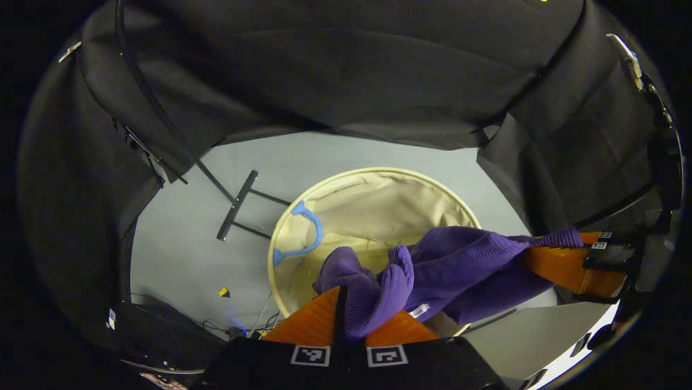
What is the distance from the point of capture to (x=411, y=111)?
2.224ft

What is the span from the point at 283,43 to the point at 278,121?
1.101 feet

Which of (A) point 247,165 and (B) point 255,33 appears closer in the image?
(B) point 255,33

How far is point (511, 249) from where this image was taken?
0.124 metres

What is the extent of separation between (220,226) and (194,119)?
43.2 centimetres

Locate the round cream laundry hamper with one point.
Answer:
(350, 207)

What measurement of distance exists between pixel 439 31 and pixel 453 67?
0.137 metres

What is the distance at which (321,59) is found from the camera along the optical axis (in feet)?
1.663

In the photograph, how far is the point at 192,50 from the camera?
1.279 ft

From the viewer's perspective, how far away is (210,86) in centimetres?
53.7

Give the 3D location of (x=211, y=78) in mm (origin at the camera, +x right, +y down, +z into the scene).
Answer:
(-418, -398, 509)

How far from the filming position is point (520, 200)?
2.456 feet

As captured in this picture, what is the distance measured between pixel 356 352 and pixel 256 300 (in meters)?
0.642

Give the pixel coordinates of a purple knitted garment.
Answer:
[462,260]

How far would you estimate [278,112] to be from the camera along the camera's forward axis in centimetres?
68.5

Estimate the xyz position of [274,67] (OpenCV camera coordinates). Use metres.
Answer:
(-0.208, -0.407, 0.520)

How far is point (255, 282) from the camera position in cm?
60.0

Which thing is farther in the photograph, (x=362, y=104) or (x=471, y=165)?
(x=471, y=165)

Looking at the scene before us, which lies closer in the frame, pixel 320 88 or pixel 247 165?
pixel 320 88
